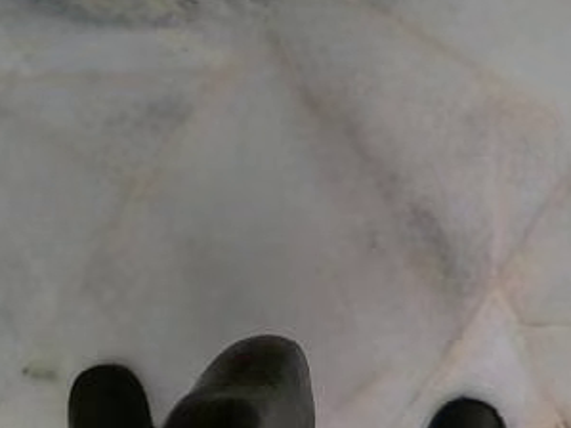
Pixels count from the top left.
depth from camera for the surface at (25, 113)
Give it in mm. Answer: ~763 mm
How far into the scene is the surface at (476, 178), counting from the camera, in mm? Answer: ~649 mm
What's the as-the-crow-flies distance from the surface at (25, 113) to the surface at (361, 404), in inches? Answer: ~16.0 in
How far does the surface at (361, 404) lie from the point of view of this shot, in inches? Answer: ~25.0 in
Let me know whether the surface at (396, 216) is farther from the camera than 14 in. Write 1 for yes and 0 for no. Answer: 1
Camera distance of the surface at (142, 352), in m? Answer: ~0.691 m
